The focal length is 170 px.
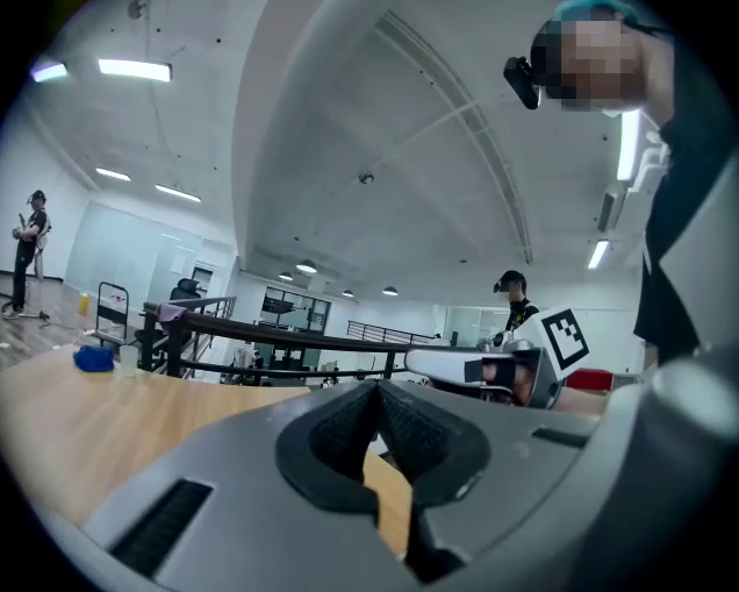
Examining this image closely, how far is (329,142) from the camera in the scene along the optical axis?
2.133m

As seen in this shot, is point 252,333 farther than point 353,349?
No

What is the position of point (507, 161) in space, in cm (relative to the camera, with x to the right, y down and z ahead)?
(184.8, -181.7, 162.7)

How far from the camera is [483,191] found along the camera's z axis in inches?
96.44

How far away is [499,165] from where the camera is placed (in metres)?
1.743

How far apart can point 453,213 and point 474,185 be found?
852 millimetres

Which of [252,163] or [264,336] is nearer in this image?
[264,336]

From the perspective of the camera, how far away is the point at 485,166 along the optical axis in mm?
1982

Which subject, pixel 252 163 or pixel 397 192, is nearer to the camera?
pixel 252 163

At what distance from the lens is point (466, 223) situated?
11.283ft

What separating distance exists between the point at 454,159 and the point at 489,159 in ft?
1.724

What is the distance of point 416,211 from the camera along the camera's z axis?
11.371 ft

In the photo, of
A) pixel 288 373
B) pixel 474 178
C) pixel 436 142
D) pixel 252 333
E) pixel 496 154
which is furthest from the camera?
pixel 474 178

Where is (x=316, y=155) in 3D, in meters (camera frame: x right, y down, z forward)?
(-0.886, -2.334, 2.387)

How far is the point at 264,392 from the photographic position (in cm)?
69.1

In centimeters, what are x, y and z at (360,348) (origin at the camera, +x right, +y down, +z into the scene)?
(-6.4, 38.1, 124.6)

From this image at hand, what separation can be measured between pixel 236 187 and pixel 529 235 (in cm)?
517.5

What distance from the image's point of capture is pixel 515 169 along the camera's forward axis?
1.691 meters

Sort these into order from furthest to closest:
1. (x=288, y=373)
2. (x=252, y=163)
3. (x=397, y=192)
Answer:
(x=397, y=192), (x=252, y=163), (x=288, y=373)

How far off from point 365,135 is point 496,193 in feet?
7.757

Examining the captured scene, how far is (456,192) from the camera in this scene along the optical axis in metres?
2.693

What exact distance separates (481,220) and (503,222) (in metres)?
0.491

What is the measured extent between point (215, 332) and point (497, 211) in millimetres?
4278
